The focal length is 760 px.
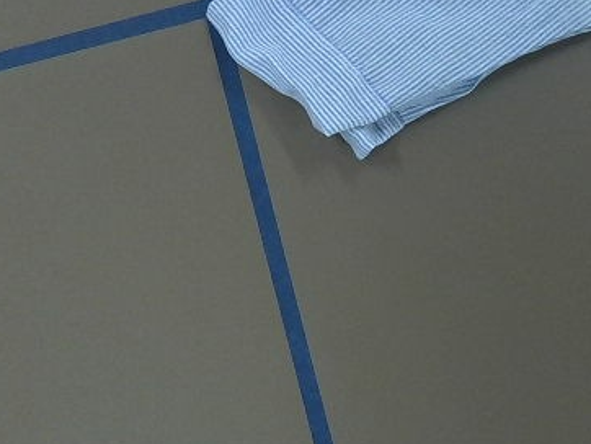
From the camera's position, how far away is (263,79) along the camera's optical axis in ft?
1.27

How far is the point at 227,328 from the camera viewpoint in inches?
16.05

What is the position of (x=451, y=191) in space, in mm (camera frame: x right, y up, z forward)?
(82, 16, 398)

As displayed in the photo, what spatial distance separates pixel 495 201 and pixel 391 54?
0.09 meters

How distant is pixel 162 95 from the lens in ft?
1.33

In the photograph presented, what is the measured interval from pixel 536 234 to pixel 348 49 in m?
0.14

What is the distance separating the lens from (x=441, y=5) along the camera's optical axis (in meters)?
0.39

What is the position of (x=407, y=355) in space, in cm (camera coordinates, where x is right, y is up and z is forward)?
(5.9, -7.1, 40.3)

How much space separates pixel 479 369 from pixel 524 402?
0.098 ft

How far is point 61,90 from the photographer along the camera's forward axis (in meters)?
0.41

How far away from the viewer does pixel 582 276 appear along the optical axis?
0.40 meters

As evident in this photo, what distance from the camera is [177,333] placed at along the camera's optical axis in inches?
16.13

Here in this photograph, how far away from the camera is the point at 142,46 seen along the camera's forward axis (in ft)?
1.32

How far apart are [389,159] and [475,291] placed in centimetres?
8.4

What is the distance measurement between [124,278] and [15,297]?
60 mm

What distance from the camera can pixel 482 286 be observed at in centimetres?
39.9

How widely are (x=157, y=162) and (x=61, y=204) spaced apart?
2.23 inches

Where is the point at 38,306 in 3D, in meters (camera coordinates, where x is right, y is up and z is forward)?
(-0.138, -0.045, 0.413)
